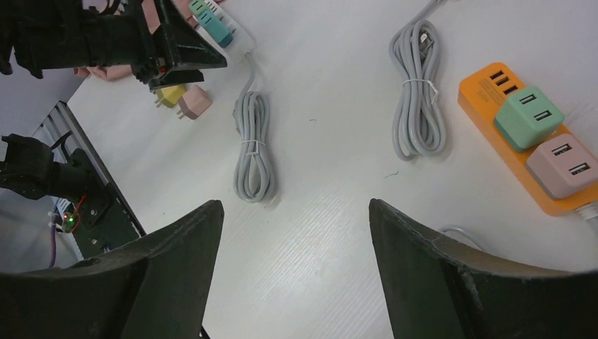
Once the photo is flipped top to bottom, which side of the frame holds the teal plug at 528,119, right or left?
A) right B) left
A) right
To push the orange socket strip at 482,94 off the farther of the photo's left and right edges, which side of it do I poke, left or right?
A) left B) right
B) right
